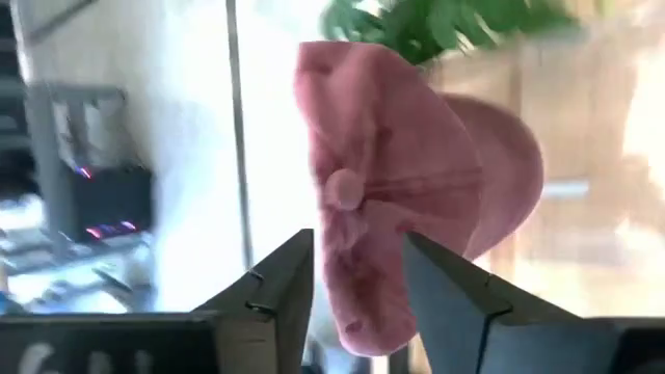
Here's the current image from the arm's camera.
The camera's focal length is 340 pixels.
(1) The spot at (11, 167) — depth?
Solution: The distance from the camera to the spot at (11, 167) is 2133 millimetres.
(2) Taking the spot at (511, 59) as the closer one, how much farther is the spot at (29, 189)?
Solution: The extra depth of the spot at (29, 189) over the spot at (511, 59) is 1998 millimetres.
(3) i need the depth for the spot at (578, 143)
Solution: In this image, the depth of the spot at (578, 143) is roughly 248 millimetres.
